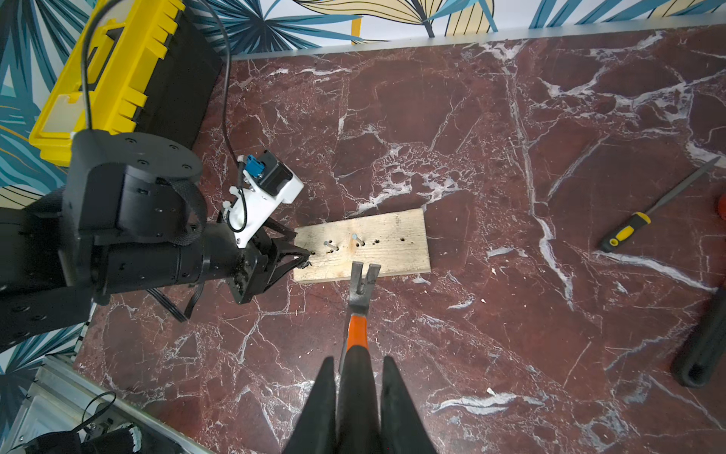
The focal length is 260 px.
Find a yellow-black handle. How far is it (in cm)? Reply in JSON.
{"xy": [639, 220], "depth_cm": 30.9}
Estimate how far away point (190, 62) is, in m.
0.540
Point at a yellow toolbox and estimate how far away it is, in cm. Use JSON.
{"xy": [155, 65], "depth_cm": 47.5}
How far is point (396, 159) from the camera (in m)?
0.434
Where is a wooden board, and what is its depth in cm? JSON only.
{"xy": [399, 251], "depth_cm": 35.3}
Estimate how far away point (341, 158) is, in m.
0.465
